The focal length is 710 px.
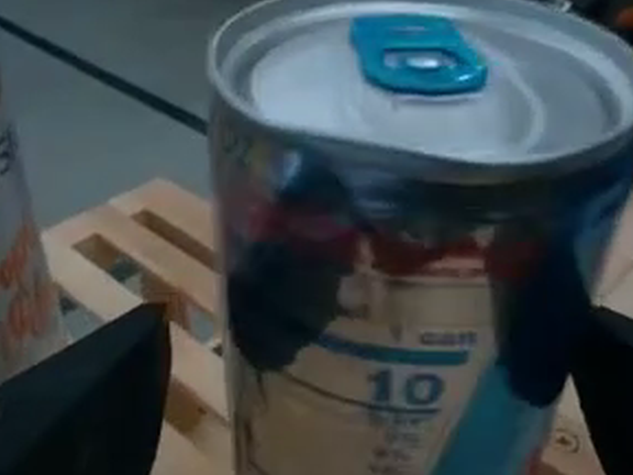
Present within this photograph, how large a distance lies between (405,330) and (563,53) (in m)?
0.04

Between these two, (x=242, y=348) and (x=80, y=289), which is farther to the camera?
(x=80, y=289)

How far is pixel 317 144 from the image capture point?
68mm

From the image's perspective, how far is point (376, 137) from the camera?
6.8 centimetres

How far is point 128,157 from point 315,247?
2.34 metres

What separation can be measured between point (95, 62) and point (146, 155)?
782mm

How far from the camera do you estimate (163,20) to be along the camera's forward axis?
3.24m

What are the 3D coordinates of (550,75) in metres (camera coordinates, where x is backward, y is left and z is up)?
(-0.082, -0.027, 0.019)

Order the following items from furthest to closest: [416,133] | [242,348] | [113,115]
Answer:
1. [113,115]
2. [242,348]
3. [416,133]

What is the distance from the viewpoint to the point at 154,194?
0.30 meters

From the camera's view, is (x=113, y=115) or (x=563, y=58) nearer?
(x=563, y=58)

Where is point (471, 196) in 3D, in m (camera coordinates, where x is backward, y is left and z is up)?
(-0.067, -0.015, 0.004)

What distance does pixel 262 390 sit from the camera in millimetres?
92

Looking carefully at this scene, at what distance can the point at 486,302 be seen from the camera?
0.243ft

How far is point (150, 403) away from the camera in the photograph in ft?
0.31

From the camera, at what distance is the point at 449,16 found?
0.09 m

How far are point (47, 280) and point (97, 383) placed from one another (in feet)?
0.29

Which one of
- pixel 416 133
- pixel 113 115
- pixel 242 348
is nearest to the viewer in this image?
pixel 416 133

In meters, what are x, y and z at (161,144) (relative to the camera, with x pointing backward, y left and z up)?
(-2.380, 0.517, 0.313)

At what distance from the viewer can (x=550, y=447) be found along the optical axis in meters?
0.20

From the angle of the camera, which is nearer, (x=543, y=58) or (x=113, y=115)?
(x=543, y=58)

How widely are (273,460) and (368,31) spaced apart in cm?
5.9

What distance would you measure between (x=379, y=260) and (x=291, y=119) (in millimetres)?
16
